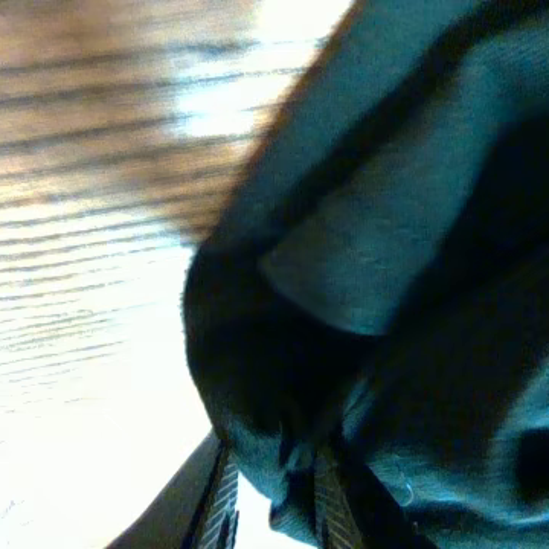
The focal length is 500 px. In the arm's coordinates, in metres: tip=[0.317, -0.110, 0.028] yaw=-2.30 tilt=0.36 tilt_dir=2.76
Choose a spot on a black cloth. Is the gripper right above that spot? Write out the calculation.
Black cloth: pixel (476, 287)
Where the gripper would land: (263, 354)
Offset right in the image ~ 0.048 m
Offset up in the image ~ 0.012 m
Image right, in the arm's axes = (cos(yaw), sin(yaw)) = (cos(-2.30), sin(-2.30)) = (-0.666, -0.746)
Image up, in the arm's axes = (-sin(yaw), cos(yaw)) = (0.746, -0.666)
Move = offset right * image right + offset up * image up = 0.048 * (-0.666, -0.746) + 0.012 * (0.746, -0.666) = (-0.023, -0.044) m
Goal = tip + move = (0.317, -0.110) + (-0.023, -0.044) = (0.294, -0.154) m
Distance to move = sqrt((-0.023)**2 + (-0.044)**2) = 0.050 m
Lined up (within 0.02 m)? 0.050 >= 0.02, so no
